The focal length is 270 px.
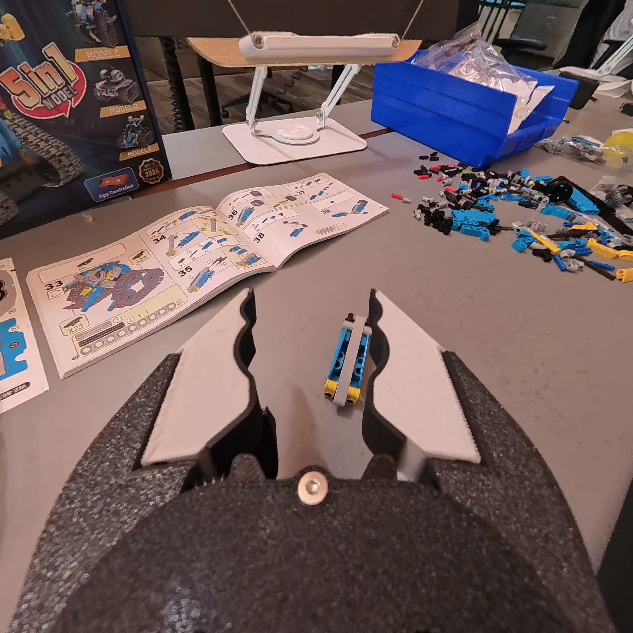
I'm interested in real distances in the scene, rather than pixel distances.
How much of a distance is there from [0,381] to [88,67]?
0.28m

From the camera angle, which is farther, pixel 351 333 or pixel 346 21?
pixel 346 21

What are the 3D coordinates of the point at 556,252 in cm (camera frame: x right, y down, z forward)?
(27.6, -7.3, 30.6)

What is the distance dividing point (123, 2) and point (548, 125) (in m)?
0.61

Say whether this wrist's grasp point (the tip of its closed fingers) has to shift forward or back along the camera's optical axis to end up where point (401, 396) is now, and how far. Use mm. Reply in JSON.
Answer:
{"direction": "back", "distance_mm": 77}

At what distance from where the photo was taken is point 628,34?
5.645ft

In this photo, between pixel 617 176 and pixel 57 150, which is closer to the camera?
pixel 57 150

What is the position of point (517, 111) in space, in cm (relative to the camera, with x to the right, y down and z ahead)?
(33.6, -34.4, 44.5)

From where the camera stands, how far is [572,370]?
0.718ft

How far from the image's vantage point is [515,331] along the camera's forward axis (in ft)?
0.79

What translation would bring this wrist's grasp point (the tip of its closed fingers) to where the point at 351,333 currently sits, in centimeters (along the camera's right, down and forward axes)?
(2.6, 2.7, 4.7)

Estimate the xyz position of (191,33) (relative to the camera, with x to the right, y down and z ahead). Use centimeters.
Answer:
(-12.9, -29.1, 27.3)

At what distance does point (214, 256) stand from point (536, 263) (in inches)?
13.85

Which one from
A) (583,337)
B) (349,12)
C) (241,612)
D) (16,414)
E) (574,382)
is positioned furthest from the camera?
(349,12)

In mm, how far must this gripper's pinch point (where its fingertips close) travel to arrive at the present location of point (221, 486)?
113

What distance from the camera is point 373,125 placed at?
0.55m

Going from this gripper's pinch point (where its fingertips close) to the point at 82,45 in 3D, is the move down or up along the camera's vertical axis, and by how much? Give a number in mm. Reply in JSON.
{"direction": "up", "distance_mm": 220}

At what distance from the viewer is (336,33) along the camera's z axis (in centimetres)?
32.5

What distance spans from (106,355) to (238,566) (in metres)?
0.21

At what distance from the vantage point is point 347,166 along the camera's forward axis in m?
0.42

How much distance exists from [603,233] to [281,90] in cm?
340.3

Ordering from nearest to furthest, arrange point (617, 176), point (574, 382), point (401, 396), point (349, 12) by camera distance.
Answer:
1. point (401, 396)
2. point (574, 382)
3. point (349, 12)
4. point (617, 176)

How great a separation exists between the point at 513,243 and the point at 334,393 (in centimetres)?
29.4

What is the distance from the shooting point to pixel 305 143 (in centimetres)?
45.5

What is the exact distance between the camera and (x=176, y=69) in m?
1.36

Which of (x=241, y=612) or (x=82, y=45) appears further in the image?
(x=82, y=45)

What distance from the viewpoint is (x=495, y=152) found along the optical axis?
1.354 ft
